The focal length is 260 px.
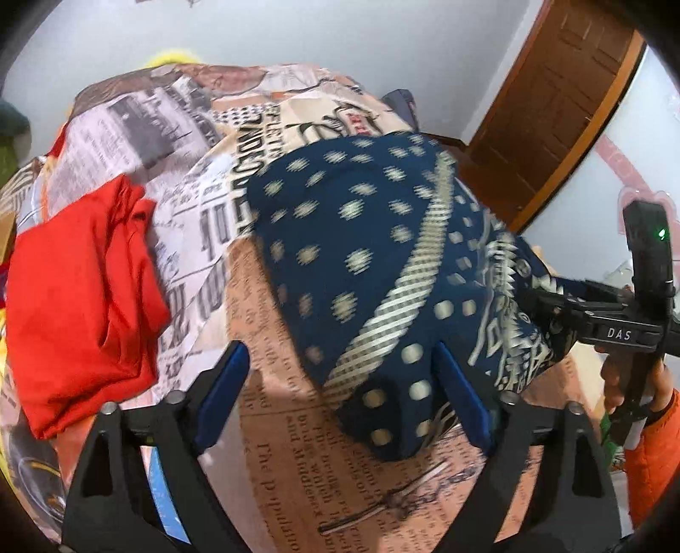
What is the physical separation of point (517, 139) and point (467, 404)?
203.8 centimetres

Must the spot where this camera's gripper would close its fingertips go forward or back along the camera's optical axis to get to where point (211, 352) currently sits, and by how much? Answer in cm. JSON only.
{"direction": "forward", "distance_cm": 3.4}

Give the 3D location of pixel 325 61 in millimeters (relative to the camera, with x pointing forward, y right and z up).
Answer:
(975, -74, 1055)

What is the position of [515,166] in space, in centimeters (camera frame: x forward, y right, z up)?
(144.8, 125.6, 77.4)

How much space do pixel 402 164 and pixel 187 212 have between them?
21.7 centimetres

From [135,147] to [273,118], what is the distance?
22.1 centimetres

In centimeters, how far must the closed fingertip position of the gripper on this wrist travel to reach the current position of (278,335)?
6.7

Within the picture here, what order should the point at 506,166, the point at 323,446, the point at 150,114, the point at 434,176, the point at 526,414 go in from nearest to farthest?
1. the point at 526,414
2. the point at 323,446
3. the point at 434,176
4. the point at 150,114
5. the point at 506,166

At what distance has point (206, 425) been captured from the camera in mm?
62

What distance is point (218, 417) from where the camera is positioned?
71 mm

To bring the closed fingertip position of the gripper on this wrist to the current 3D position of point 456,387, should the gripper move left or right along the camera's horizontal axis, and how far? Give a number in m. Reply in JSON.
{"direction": "right", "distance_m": 0.043}

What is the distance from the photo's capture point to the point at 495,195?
157.6 cm

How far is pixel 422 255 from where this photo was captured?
131 mm

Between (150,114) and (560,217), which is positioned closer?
(150,114)

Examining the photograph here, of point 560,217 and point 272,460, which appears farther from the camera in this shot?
point 560,217

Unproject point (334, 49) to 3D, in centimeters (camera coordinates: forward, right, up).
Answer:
(93.1, -3.0, 110.0)

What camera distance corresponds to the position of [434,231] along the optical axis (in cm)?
14.4

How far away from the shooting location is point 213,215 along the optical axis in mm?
237

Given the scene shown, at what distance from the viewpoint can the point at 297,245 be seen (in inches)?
5.81

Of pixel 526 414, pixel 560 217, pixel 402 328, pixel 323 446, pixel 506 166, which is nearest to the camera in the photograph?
pixel 526 414

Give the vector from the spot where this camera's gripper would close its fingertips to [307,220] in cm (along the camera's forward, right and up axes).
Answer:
(1.7, -1.9, 6.5)

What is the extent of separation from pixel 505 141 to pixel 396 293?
2.042 meters

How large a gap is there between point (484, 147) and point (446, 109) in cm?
43.8

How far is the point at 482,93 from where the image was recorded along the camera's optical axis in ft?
4.695

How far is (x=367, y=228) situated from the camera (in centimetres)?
13.4

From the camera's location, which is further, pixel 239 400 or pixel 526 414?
pixel 239 400

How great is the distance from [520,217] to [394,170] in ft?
3.972
